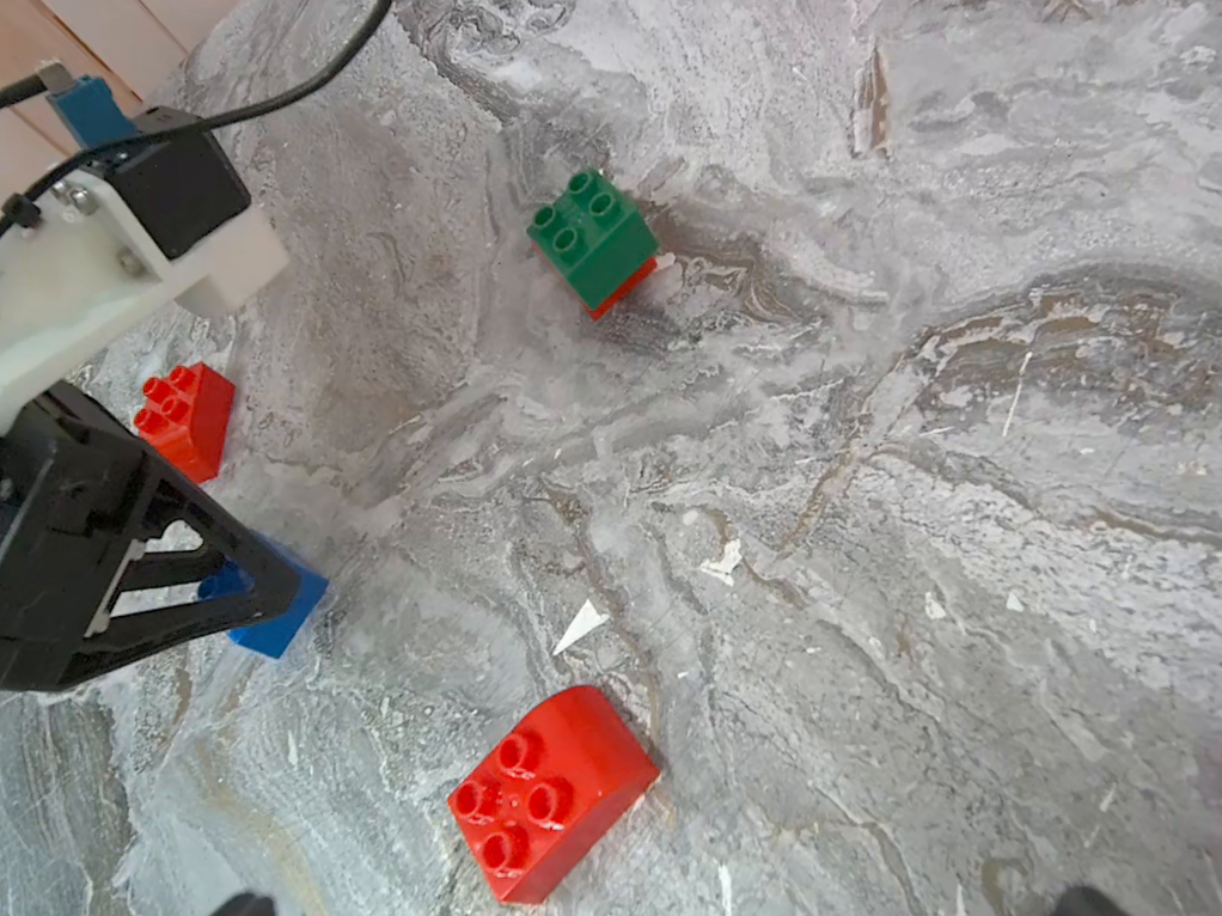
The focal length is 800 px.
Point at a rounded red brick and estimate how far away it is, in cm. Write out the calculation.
Pixel: (551, 792)
Opposite edges: (497, 746), (598, 841)
Size in the image = √((598 - 497)² + (841 - 746)²) = 139 px
Real size ≈ 3.7 cm
Depth = focal length · real size / size in the image = 800 · 3.7 / 139 = 21.3 cm
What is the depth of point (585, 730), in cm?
22.1
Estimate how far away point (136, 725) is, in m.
0.315
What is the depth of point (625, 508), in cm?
26.9
